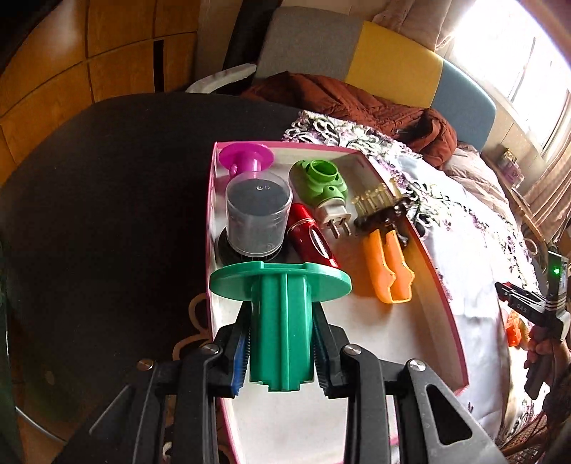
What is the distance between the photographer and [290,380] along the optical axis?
7.4 centimetres

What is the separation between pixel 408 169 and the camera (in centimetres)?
33.3

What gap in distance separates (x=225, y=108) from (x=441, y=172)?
482mm

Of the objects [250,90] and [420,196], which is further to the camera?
[250,90]

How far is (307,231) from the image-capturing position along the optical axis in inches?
6.74

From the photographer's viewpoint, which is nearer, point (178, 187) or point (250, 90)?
point (178, 187)

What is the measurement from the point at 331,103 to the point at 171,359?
0.678 metres

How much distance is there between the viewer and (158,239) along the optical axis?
17.5 cm

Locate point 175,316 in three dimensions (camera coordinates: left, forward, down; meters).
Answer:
(0.078, 0.143, 0.049)

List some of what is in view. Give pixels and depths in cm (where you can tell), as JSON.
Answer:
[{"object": "red tube", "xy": [314, 243], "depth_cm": 16.7}, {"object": "clear-capped black jar", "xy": [257, 218]}, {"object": "magenta spool", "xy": [246, 159], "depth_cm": 19.6}, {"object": "pink-edged box", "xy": [446, 296], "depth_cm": 15.1}]

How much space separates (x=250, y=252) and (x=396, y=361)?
147mm

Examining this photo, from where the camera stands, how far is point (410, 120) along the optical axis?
21.12 inches

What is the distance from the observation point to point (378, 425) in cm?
4.0

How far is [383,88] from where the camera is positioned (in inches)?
25.15

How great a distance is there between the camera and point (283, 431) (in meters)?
0.108

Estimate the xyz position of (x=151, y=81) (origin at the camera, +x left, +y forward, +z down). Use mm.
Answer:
(621, 679, -802)

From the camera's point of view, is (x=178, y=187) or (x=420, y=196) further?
(x=420, y=196)

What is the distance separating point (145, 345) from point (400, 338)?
204 mm
